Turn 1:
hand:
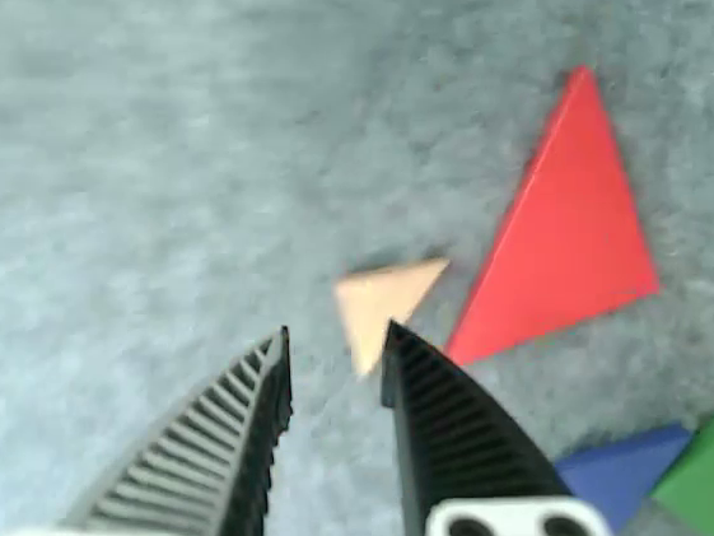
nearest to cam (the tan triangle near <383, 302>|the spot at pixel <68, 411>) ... the tan triangle near <383, 302>
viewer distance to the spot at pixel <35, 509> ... 21 cm
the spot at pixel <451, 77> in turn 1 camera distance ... 16 cm
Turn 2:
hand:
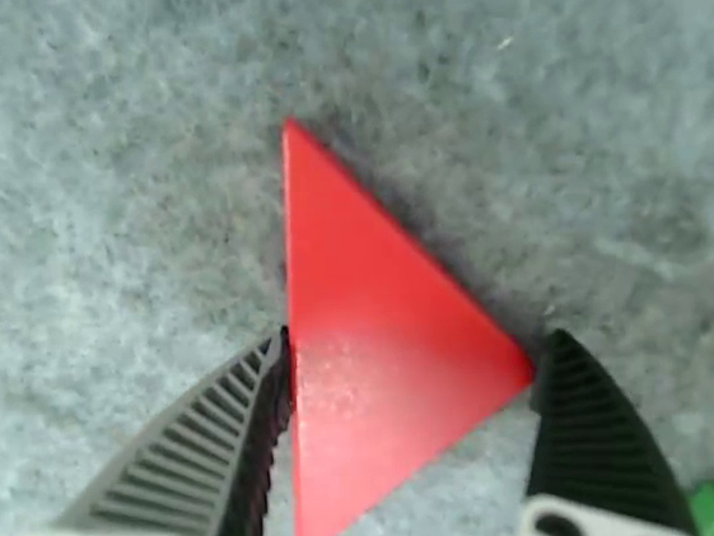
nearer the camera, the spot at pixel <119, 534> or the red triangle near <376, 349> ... the spot at pixel <119, 534>
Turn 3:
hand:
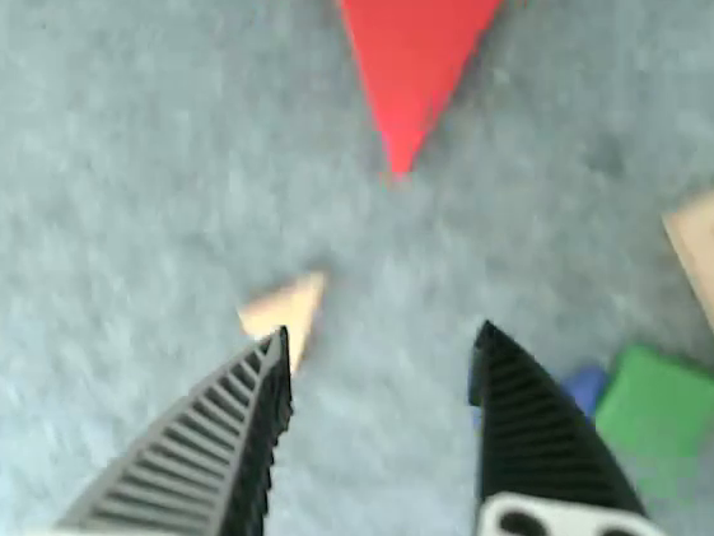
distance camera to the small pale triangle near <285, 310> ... 19 cm
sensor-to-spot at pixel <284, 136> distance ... 19 cm
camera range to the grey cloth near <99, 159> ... 20 cm
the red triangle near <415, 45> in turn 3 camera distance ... 18 cm
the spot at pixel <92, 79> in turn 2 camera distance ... 10 cm
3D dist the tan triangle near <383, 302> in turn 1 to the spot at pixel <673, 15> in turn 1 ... 11 cm
